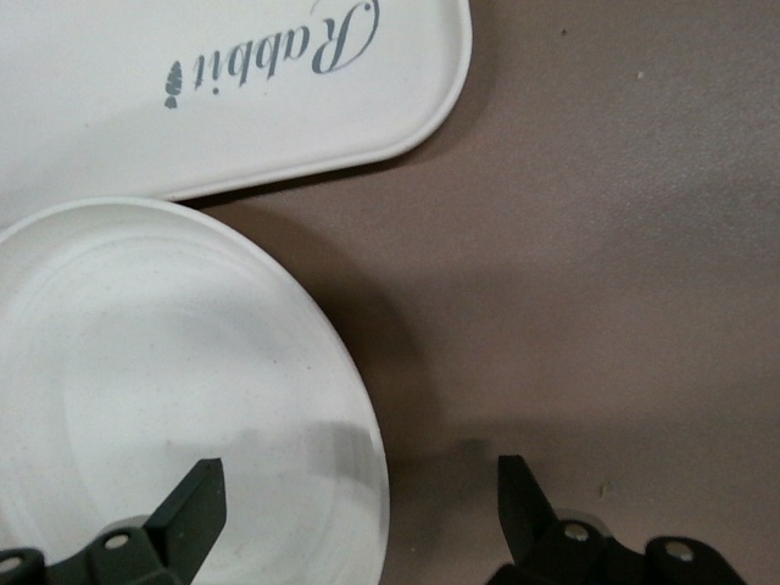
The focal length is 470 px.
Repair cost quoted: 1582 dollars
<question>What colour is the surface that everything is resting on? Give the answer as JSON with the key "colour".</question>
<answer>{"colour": "brown"}</answer>
<question>How far do the arm's fingertips sit from the plate at (159, 365), in inches?</question>
<answer>Roughly 3.7 inches</answer>
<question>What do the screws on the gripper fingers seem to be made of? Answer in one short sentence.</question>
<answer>They seem to be made of metal.</answer>
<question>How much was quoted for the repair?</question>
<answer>1582 dollars</answer>
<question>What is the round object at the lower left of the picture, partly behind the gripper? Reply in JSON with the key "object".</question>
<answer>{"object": "plate"}</answer>
